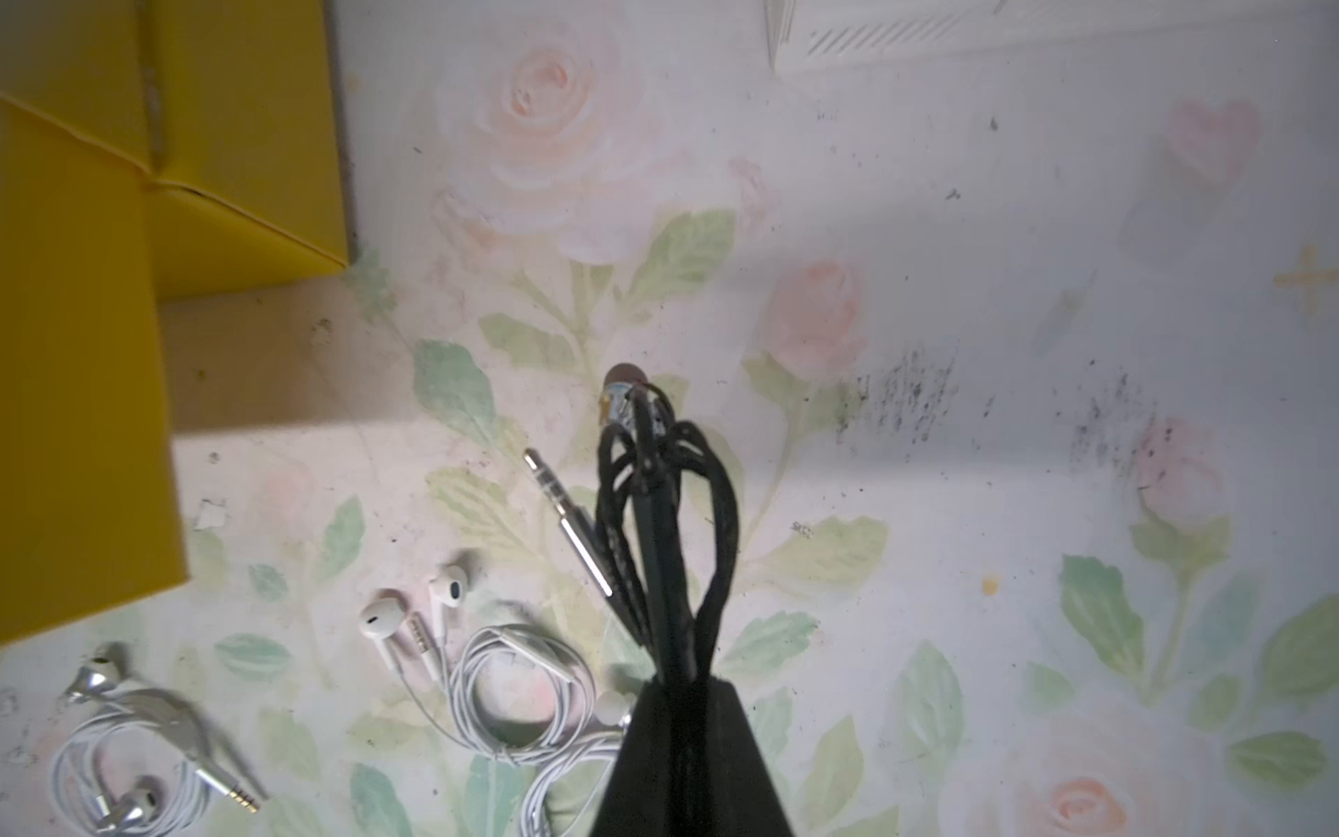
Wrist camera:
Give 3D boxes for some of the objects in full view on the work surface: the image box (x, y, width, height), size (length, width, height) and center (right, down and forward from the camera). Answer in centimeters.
1. white plastic object: [428, 566, 40, 81], [2.9, 1.3, 1.6], [-9.4, 7.4, 20.2] cm

